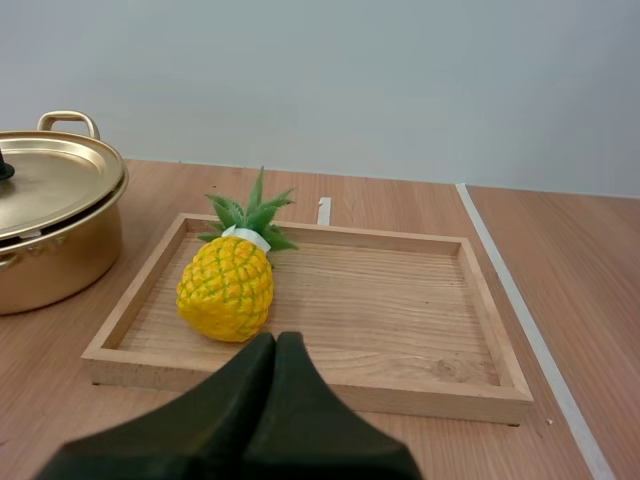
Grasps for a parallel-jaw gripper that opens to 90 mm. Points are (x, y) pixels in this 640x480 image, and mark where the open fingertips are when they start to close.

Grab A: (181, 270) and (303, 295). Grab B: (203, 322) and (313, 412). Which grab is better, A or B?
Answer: A

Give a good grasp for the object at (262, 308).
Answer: [[161, 304], [289, 287]]

